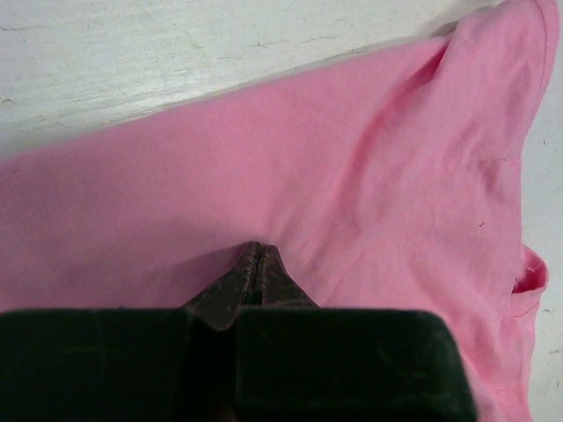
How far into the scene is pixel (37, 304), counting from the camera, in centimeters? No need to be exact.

12 cm

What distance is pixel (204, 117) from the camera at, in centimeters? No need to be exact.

13 cm

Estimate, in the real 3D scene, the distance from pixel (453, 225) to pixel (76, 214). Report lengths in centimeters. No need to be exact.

19 cm

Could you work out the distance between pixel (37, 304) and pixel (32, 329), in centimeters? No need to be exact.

10 cm

